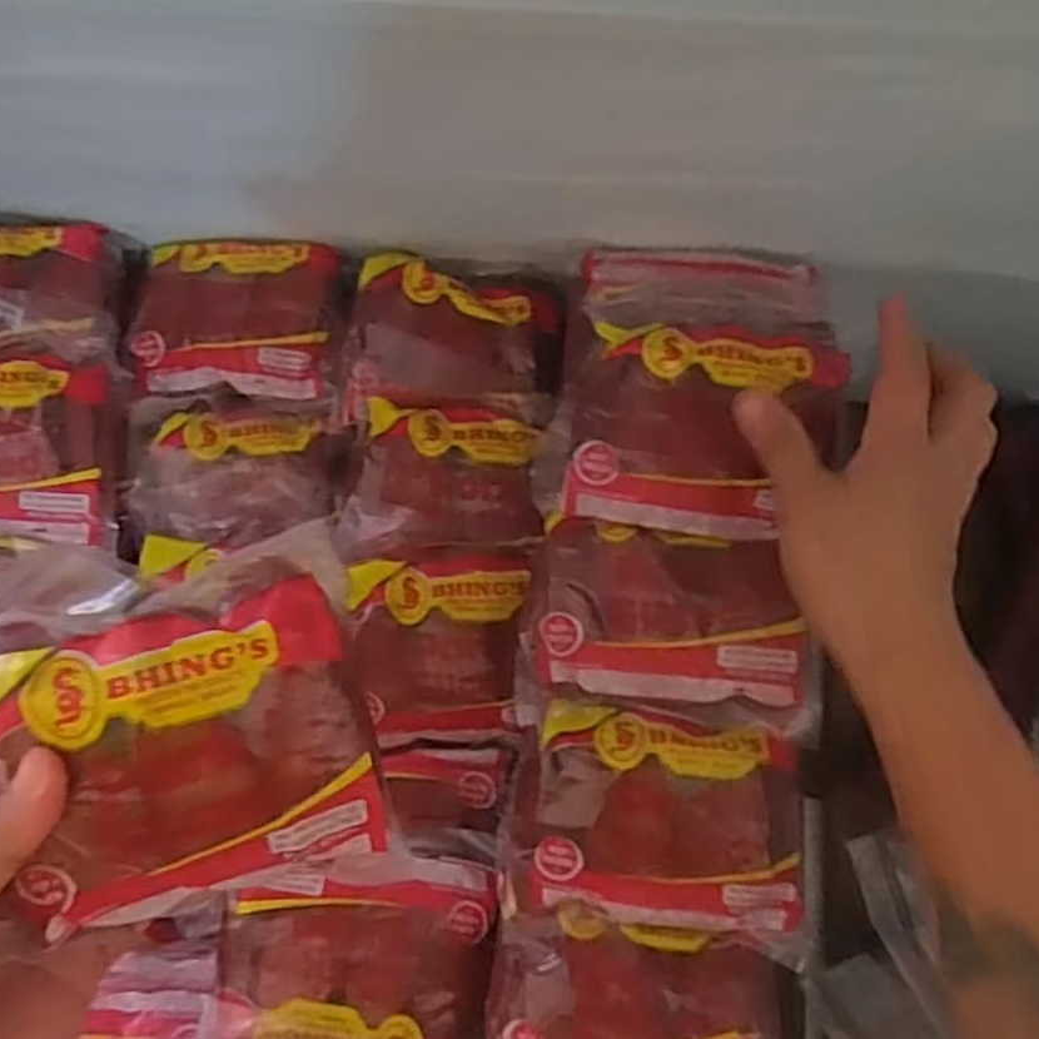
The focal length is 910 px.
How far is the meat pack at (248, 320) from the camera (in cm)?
52.6
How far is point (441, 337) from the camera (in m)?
0.50
